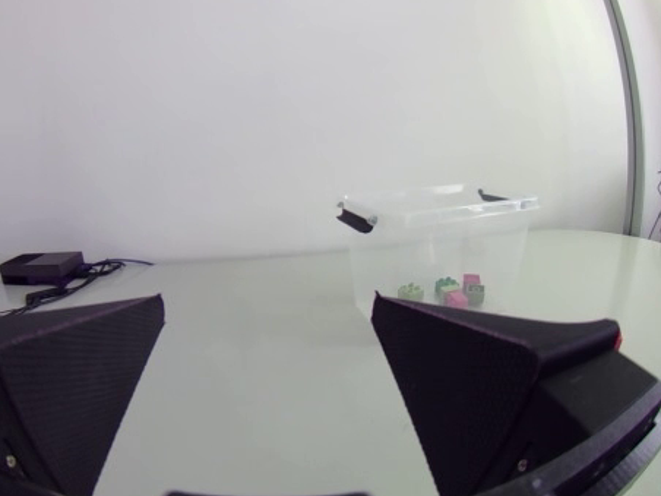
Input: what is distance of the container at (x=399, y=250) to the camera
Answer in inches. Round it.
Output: Roughly 15 inches.
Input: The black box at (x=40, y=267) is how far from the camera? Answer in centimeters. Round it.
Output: Approximately 56 centimeters.
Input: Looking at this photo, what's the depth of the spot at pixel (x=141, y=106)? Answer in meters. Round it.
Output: Maybe 0.65 meters.
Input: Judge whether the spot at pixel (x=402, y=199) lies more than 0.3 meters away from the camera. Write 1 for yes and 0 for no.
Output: 1
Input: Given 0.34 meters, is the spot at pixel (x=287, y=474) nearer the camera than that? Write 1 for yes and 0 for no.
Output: 1
